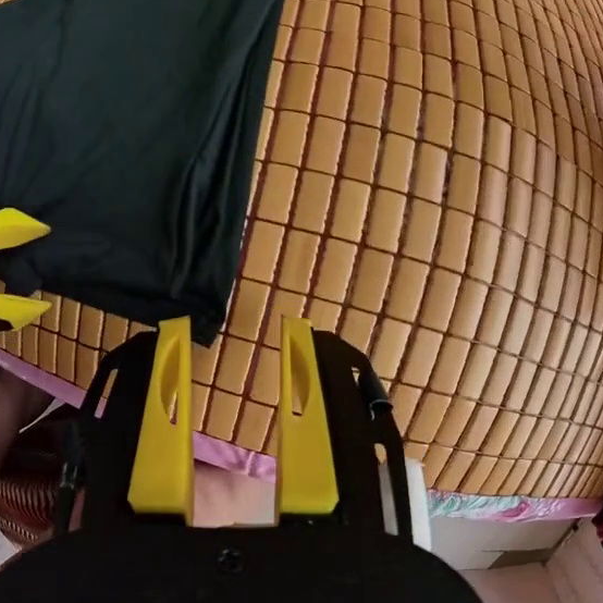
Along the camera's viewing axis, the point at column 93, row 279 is 0.21 m out.
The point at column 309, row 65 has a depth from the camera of 0.19 m.
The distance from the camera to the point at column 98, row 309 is 0.21 m.
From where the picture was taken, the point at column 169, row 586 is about 0.03 m away.
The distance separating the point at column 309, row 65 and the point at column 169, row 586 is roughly 0.28 m.
